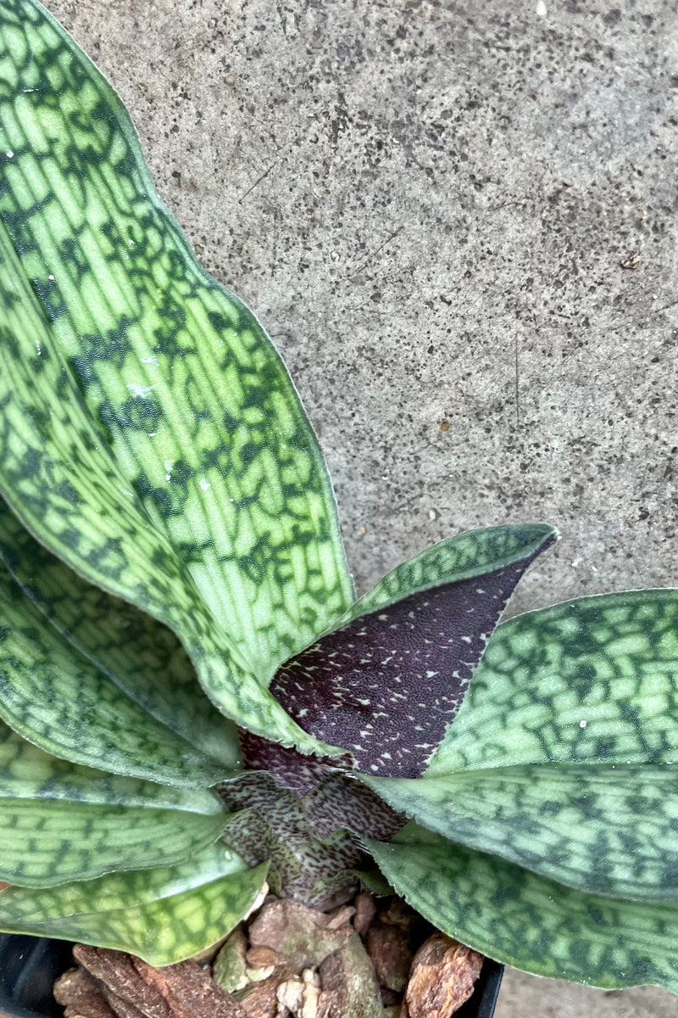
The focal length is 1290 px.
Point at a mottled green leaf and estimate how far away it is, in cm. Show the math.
Position in the image: (407, 652)
Edge pixels: (258, 765), (538, 524)
Size in pixels = √((538 − 258)² + (765 − 524)²) = 369 px
True size ≈ 5.6 cm
Distance = focal length × true size / size in pixels = 1290 × 5.6 / 369 = 19.6 cm
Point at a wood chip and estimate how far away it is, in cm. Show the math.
Position in the image: (297, 932)
Edge pixels: (252, 922), (345, 942)
Size in pixels = √((345 − 252)² + (942 − 922)²) = 95 px
True size ≈ 1.7 cm
Distance = focal length × true size / size in pixels = 1290 × 1.7 / 95 = 23.1 cm
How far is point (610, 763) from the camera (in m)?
0.210
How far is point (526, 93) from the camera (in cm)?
25.2
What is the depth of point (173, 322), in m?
0.209
